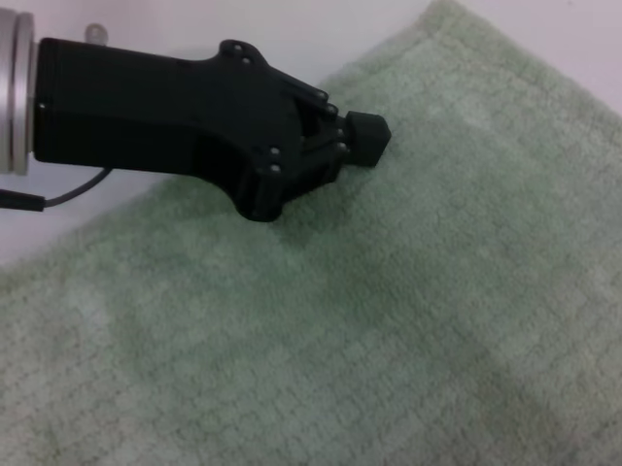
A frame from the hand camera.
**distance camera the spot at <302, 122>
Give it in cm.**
26.5 cm

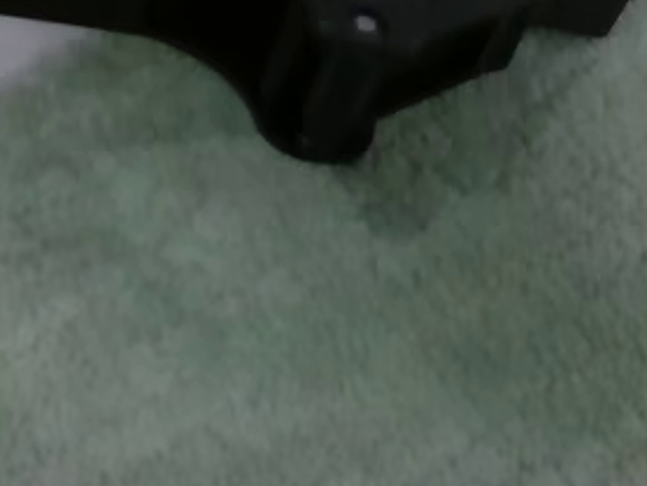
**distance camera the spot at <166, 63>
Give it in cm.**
27.3 cm

